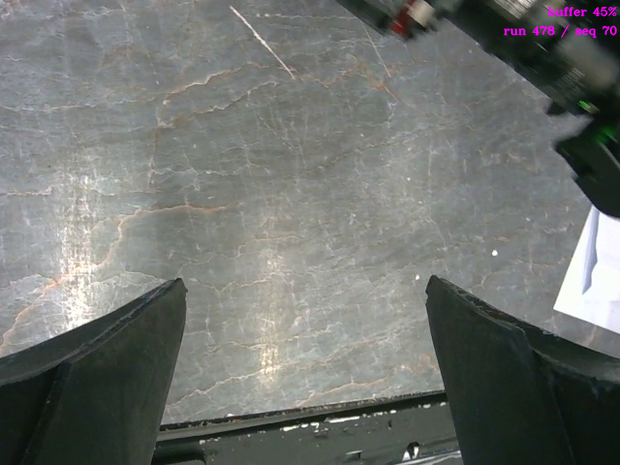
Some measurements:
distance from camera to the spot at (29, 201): 286 millimeters.
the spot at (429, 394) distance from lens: 442 millimeters.
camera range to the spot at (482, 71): 401 millimeters.
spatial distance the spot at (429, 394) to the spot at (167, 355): 383 millimeters.
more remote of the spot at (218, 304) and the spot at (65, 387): The spot at (218, 304).
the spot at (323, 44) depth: 341 millimeters.
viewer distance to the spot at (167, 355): 126 millimeters.
